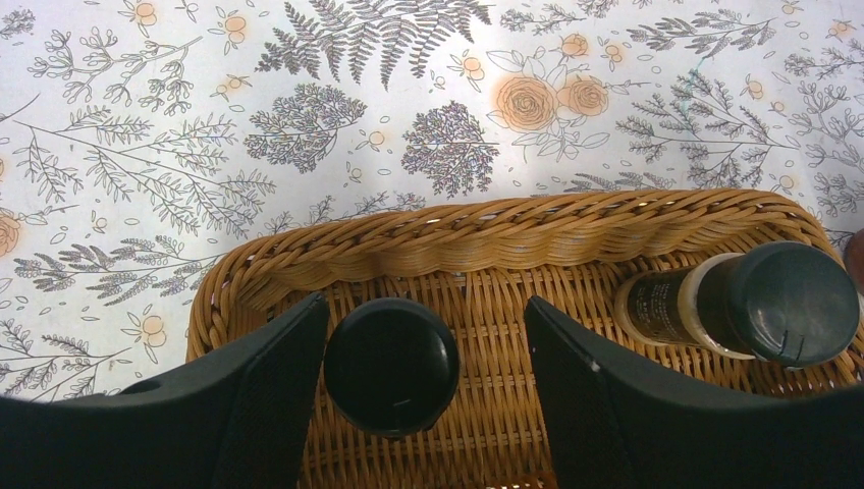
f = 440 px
Along the gripper's pointing direction, the cloth at (229, 121) lies ahead of the fingertips by 148 millimeters.
Right now, the black cap at (790, 294) is 117 millimeters from the gripper tips.
To line up with the cloth at (229, 121), the gripper must shift left.
